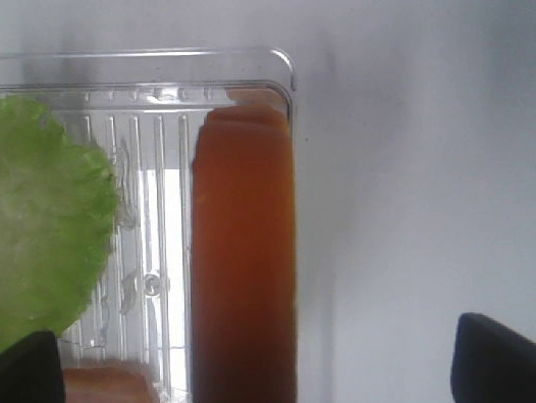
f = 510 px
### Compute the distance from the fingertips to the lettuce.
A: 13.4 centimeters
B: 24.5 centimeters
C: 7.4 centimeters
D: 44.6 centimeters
A

